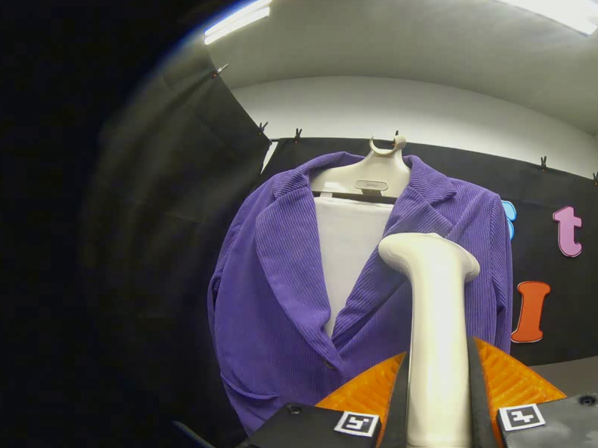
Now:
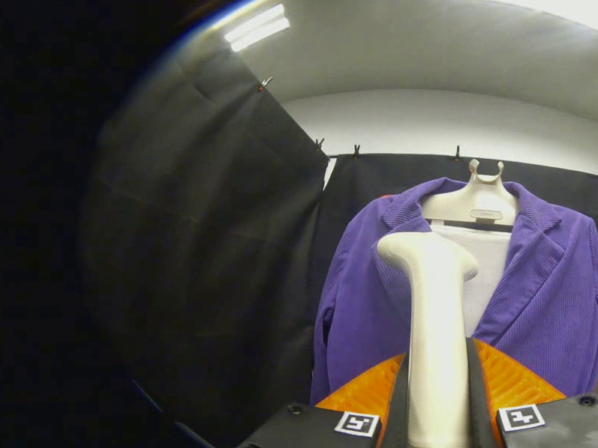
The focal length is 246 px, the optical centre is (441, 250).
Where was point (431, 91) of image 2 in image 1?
[386, 78]
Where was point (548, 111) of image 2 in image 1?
[501, 103]
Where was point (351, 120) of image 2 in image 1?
[297, 105]
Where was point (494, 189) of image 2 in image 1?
[390, 162]
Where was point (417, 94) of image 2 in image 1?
[371, 81]
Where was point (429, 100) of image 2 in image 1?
[381, 87]
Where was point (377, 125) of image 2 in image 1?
[325, 110]
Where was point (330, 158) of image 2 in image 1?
[272, 142]
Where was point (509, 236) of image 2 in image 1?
[391, 207]
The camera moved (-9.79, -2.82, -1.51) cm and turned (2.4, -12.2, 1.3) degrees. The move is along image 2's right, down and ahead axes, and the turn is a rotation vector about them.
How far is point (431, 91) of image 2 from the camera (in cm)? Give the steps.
In image 1: (386, 78)
Lens distortion: too large to triangulate
Depth by eye ≈ 215.1 cm
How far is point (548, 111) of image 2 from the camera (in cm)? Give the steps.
In image 1: (501, 103)
Lens distortion: too large to triangulate
Depth by eye ≈ 205.3 cm
